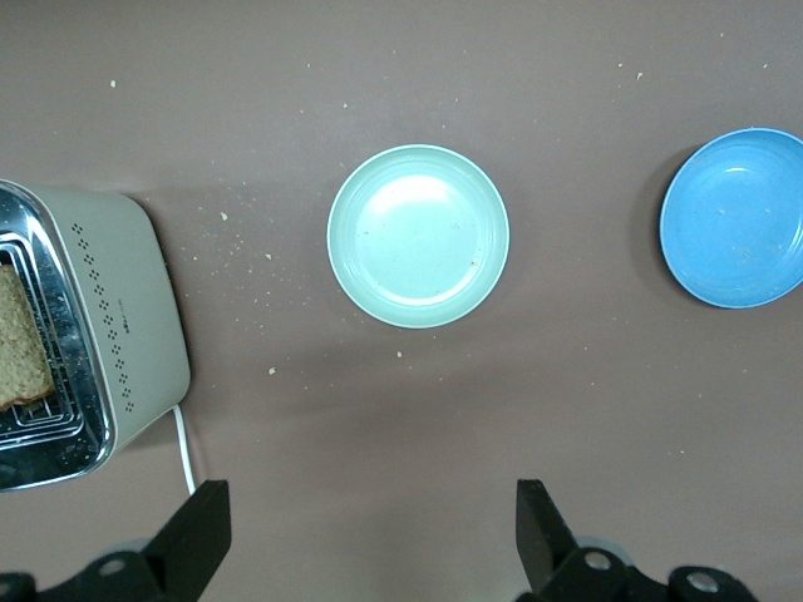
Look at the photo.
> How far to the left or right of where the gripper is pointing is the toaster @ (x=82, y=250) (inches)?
10.1 inches to the left
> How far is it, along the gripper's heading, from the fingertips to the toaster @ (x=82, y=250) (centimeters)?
24.0 centimeters
